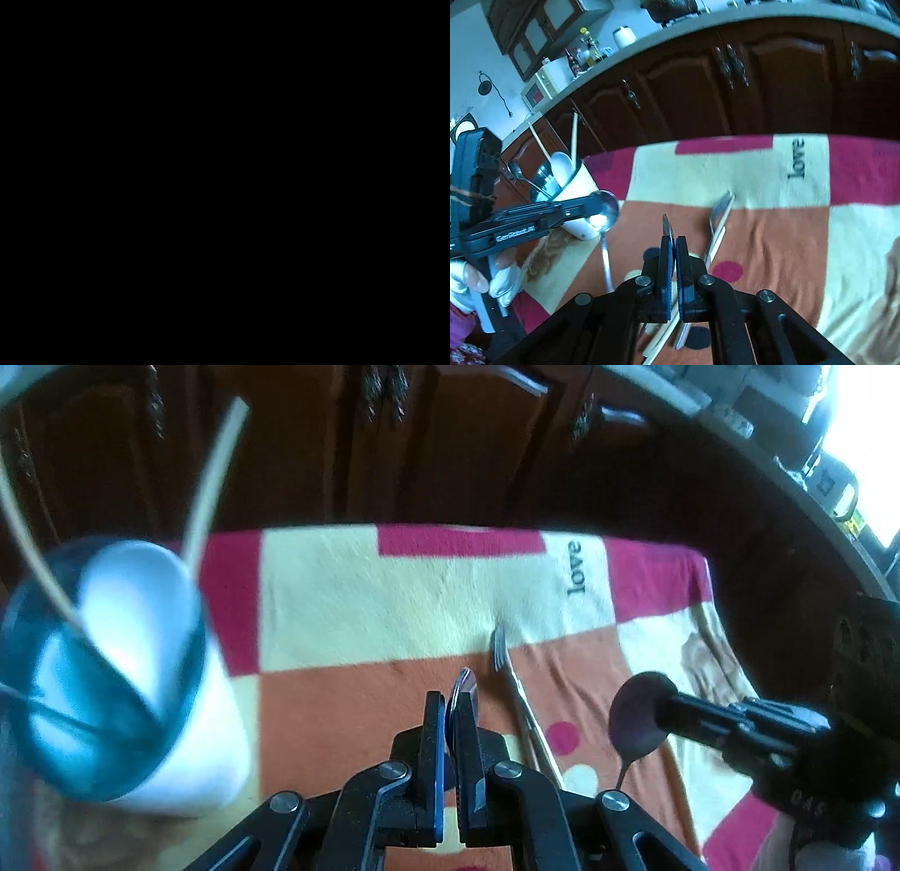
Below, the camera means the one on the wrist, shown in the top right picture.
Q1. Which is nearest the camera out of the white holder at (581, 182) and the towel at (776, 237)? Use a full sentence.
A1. Weighing the white holder at (581, 182) against the towel at (776, 237) for camera distance, the nearer is the towel.

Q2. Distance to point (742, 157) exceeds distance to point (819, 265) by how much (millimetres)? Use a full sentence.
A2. The depth gap between point (819, 265) and the farther point (742, 157) is 116 mm.

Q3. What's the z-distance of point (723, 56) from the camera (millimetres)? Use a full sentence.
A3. Judging by eye, point (723, 56) is 501 mm from the camera.

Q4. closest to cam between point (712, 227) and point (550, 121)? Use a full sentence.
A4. Comparing point (712, 227) and point (550, 121), the smaller distance from the camera belongs to point (712, 227).

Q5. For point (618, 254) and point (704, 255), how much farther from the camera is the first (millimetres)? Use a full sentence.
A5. The difference in camera distance, point (618, 254) minus point (704, 255), is 56 mm.

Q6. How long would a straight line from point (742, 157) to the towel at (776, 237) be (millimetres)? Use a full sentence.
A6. In the real scene, point (742, 157) and the towel at (776, 237) are separated by 123 mm, point to point.

